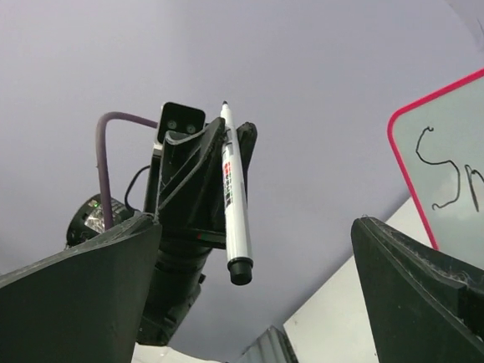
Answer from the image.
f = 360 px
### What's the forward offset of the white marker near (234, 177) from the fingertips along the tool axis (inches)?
1.3 in

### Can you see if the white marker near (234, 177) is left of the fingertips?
yes

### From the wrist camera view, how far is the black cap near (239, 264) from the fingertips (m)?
0.018 m

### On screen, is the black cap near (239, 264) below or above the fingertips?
below

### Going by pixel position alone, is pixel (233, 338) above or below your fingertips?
below

